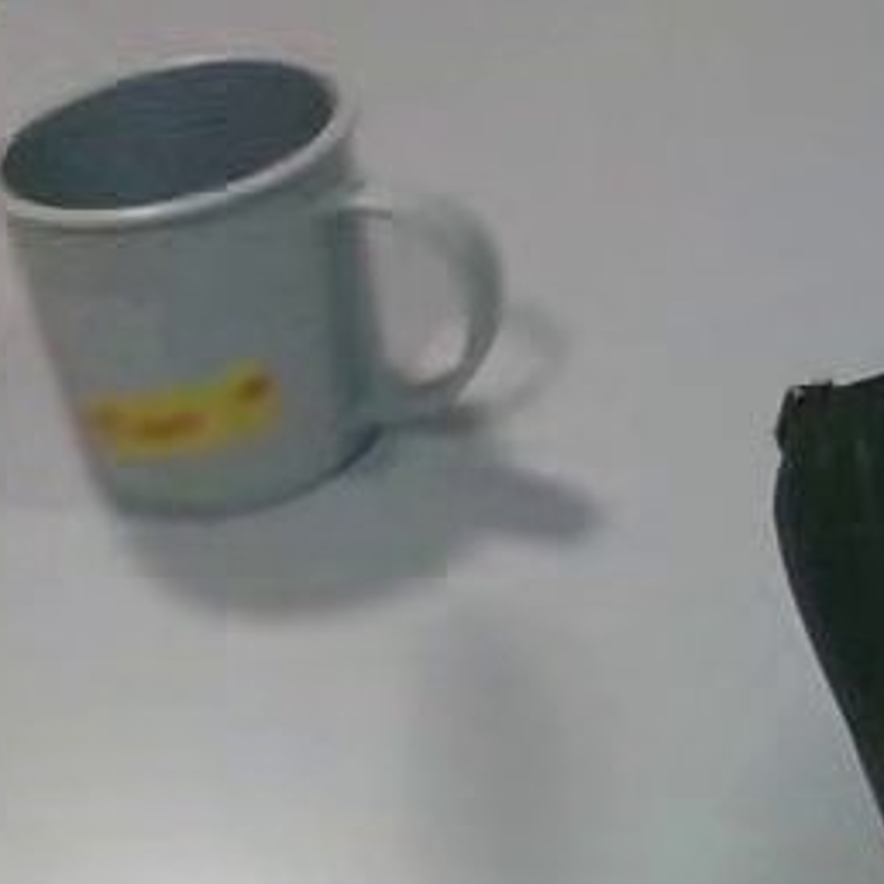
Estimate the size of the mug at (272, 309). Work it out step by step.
Physical size ≈ 10.6 cm
Edges: (185, 62), (331, 478)
Size in the image = √((331 - 185)² + (478 - 62)²) = 441 px
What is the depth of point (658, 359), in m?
0.343
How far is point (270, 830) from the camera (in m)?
0.248
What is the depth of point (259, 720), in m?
0.270
